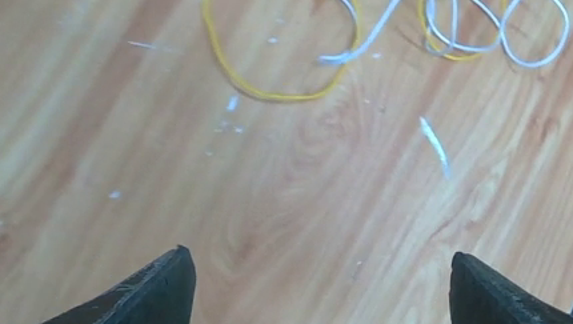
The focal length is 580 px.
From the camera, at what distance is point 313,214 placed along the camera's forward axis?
0.934 ft

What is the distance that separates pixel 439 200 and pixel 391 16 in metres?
0.10

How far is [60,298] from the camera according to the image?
263 mm

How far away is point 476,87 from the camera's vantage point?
12.09 inches

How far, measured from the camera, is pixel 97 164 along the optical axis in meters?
0.27

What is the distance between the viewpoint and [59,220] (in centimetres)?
26.7

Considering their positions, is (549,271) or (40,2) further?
(549,271)

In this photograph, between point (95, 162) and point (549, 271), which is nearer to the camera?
point (95, 162)

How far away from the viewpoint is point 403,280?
11.30 inches

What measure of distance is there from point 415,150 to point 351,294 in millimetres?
81

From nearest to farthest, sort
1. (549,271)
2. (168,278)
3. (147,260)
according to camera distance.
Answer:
1. (168,278)
2. (147,260)
3. (549,271)

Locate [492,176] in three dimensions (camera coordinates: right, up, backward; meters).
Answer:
(0.110, -0.008, -0.302)

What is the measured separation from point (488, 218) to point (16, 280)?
23.1cm

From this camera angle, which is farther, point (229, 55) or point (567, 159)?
point (567, 159)

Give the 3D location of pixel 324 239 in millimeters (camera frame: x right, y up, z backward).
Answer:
(19, -39, -284)

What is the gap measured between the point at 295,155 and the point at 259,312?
7.9 centimetres

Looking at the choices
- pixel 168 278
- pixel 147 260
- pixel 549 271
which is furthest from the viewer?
pixel 549 271

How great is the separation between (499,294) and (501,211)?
205 millimetres

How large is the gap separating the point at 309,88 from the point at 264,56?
0.090 ft

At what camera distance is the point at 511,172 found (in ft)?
1.00

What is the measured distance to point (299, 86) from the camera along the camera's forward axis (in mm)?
292

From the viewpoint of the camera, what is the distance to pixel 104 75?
0.28m

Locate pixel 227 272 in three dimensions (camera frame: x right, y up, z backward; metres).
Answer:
(-0.028, -0.053, -0.275)
